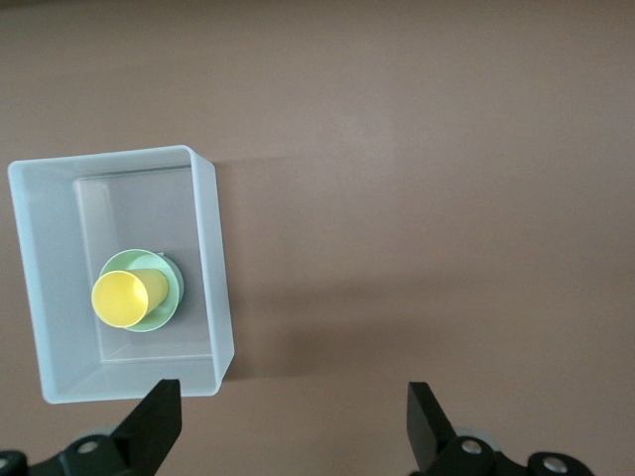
[INFO] sideways alignment to the cup: left: 25.9cm
[INFO] the cup distance to camera: 52.4cm
